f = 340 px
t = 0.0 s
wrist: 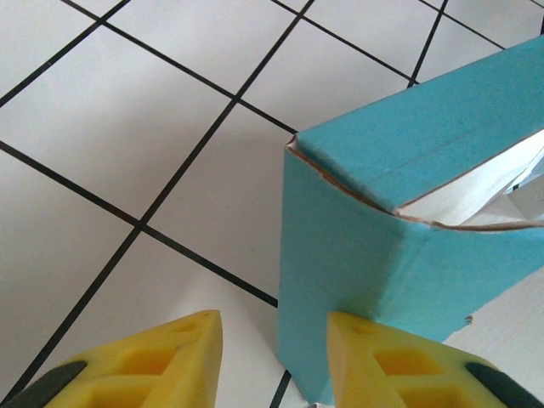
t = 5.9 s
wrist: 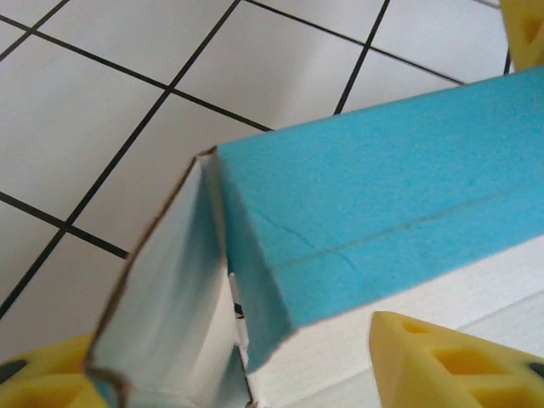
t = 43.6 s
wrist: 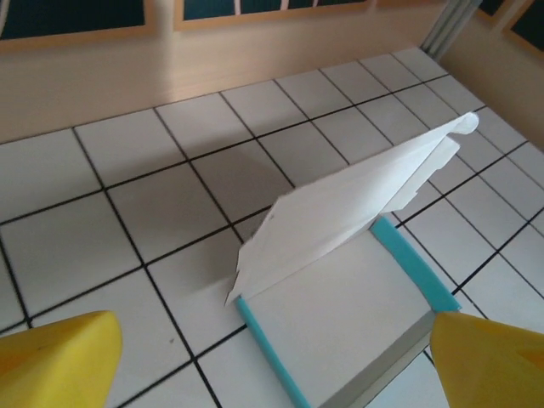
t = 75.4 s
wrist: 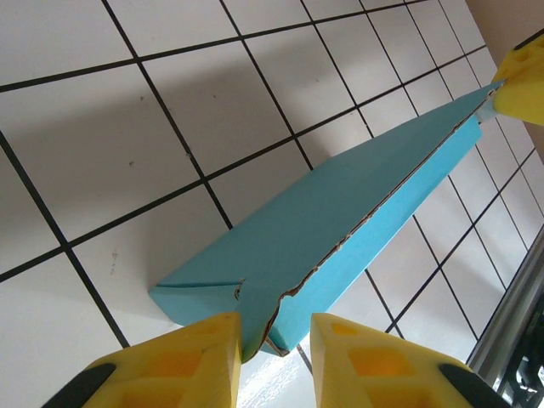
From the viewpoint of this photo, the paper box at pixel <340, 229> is 117 millimetres away.
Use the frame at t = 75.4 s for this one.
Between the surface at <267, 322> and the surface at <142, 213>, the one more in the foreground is the surface at <267, 322>.
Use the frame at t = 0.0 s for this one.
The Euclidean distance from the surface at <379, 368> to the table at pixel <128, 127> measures 179 millimetres.
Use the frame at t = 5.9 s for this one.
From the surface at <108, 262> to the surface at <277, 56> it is 166 millimetres.
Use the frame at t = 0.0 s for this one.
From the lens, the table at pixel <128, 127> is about 190 millimetres away.
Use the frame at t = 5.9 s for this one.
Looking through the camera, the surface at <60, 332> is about 147 millimetres away.
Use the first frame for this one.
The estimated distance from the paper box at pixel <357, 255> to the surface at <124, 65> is 197 millimetres.
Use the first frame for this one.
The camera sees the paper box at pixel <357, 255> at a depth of 70 millimetres.
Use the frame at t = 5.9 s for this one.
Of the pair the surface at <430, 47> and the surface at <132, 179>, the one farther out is the surface at <430, 47>.
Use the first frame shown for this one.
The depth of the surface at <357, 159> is 65 millimetres.
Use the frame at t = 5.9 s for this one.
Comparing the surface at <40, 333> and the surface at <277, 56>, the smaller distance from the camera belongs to the surface at <40, 333>.
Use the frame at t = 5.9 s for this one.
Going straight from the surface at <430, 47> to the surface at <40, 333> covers 295 millimetres.
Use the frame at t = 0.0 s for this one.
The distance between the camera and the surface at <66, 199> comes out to 167 millimetres.
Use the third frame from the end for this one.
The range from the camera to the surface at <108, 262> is 161 millimetres.
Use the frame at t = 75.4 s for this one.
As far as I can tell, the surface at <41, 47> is 213 millimetres from the camera.
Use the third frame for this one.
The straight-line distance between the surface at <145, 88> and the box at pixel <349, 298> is 343 millimetres.
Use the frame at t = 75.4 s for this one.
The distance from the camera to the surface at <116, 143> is 225 millimetres.
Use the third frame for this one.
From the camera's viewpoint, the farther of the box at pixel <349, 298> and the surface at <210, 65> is the surface at <210, 65>.
